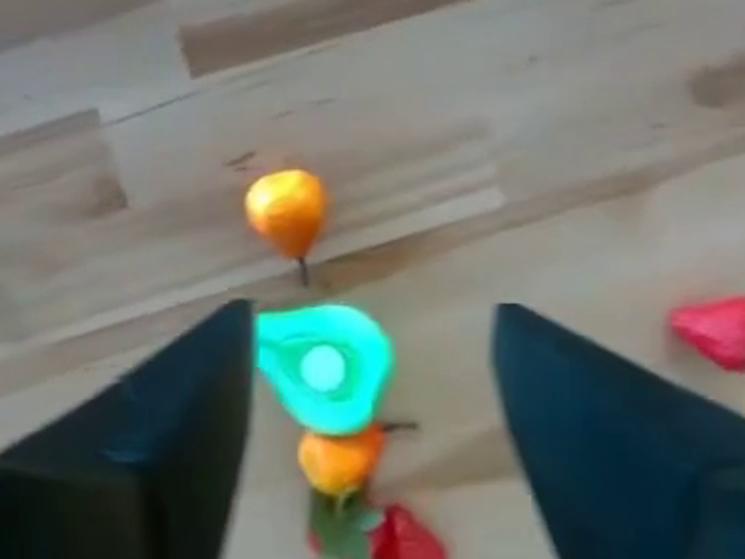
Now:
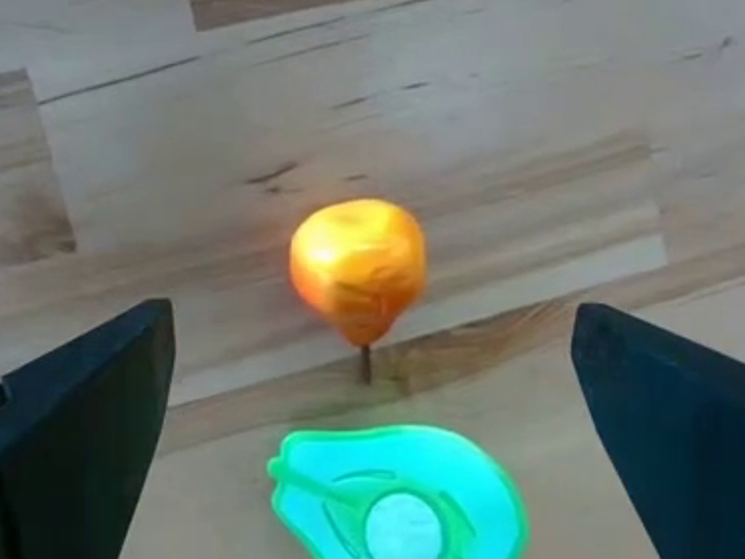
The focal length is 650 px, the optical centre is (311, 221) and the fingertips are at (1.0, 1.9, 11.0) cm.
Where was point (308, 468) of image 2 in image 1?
[268, 333]
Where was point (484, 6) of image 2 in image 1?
[367, 49]
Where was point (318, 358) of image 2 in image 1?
[277, 269]
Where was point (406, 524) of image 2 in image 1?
[324, 362]
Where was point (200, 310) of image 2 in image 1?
[203, 241]
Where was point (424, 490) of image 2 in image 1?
[335, 342]
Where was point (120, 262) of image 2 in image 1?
[154, 214]
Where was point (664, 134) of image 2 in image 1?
[496, 120]
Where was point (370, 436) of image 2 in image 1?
[304, 312]
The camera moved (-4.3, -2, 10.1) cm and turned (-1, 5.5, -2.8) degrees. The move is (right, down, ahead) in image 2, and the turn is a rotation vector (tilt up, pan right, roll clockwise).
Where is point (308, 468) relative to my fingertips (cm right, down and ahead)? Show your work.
Match in image 1: (268, 333)
Lens distortion: small
Corrected for the turn = (268, 333) rotated by (1, -5.5, 2.8) degrees = (200, 319)
Shift in y = 319 − 468 = -149 px
Pixels from centre = 319 − 221 = 98 px
Depth = (focal length × move down − pixels from centre × move ahead) ÷ shift = (650 × (-2) − 98 × 10.1) ÷ (-149) = (-1300 − 989.8) ÷ (-149) = -2289.8 ÷ (-149) = 15.4 cm
Right of the camera = (x − centre x) × depth ÷ focal length = (308 − 311) × 15.4 ÷ 650 = -0.1 cm
Down from the camera = (y − centre y) × depth ÷ focal length = (468 − 221) × 15.4 ÷ 650 = 5.9 cm
Offset = (right, down, depth) − fingertips = (-0.1, 5.9, 15.4) − (1.0, 1.9, 11.0) = (-1.1, 4.0, 4.4) cm
Between the fingers? no
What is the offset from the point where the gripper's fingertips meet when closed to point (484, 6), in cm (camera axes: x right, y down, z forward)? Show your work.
Match in image 1: (367, 49)
Lens distortion: small
Corrected for the turn = (367, 49) rotated by (1, -5.5, 2.8) degrees = (313, 39)
Shift in x = 313 − 484 = -171 px
Pixels from centre = 313 − 311 = 2 px
Depth = (focal length × move right − pixels from centre × move ahead) ÷ shift = (650 × (-4.3) − 2 × 10.1) ÷ (-171) = (-2795 − 20.2) ÷ (-171) = -2815.2 ÷ (-171) = 16.5 cm
Right of the camera = (x − centre x) × depth ÷ focal length = (484 − 311) × 16.5 ÷ 650 = 4.4 cm
Down from the camera = (y − centre y) × depth ÷ focal length = (6 − 221) × 16.5 ÷ 650 = -5.5 cm
Offset = (right, down, depth) − fingertips = (4.4, -5.5, 16.5) − (1.0, 1.9, 11.0) = (3.4, -7.4, 5.5) cm
Between the fingers? no
